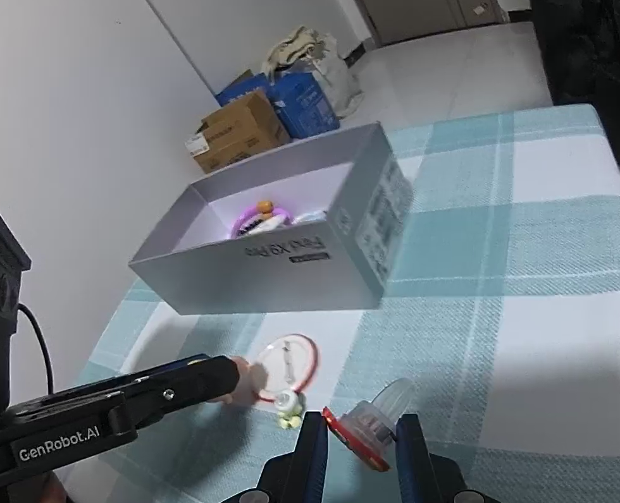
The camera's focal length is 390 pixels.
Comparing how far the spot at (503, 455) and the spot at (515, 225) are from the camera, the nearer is the spot at (503, 455).
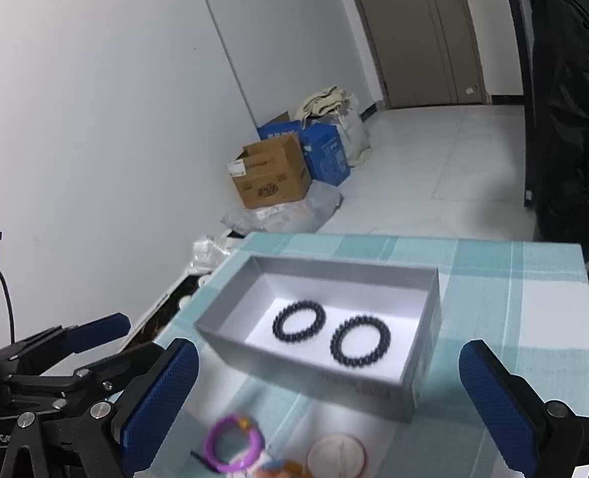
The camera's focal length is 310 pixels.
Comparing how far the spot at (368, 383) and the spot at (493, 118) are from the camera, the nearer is the spot at (368, 383).
